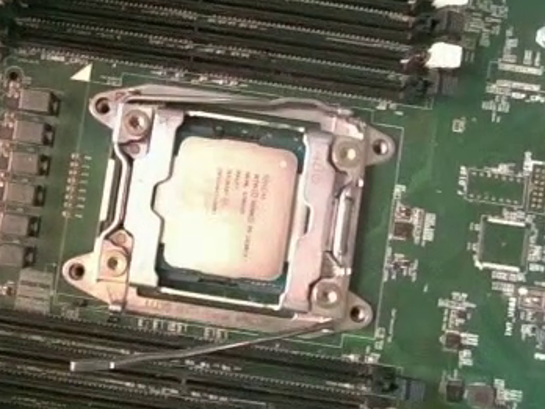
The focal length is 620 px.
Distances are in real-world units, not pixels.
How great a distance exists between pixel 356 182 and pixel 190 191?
0.181 ft

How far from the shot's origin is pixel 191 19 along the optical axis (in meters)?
0.210

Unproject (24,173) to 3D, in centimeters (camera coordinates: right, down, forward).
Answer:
(-8.3, -1.0, 19.9)

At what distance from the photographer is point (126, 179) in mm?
202

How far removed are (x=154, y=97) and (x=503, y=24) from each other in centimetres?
12.4

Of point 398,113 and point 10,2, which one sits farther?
point 398,113

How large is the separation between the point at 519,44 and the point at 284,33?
0.270 feet

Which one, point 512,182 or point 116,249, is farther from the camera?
point 512,182

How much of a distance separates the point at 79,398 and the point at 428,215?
0.133m

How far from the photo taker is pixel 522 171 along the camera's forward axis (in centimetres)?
22.2

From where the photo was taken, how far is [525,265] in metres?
0.221

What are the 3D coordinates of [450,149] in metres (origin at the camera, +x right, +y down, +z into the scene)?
(0.060, -0.019, 0.220)

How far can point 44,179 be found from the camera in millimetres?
204

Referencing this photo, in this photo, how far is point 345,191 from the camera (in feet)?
0.687

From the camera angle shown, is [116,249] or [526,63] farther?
[526,63]

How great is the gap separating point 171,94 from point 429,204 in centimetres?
9.6

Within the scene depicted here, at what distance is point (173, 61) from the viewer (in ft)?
0.683

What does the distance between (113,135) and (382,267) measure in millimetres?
101

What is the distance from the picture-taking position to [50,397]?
0.653 ft

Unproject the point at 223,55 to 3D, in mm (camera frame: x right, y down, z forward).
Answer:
(-17, -51, 210)

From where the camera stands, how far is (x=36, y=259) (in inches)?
7.99
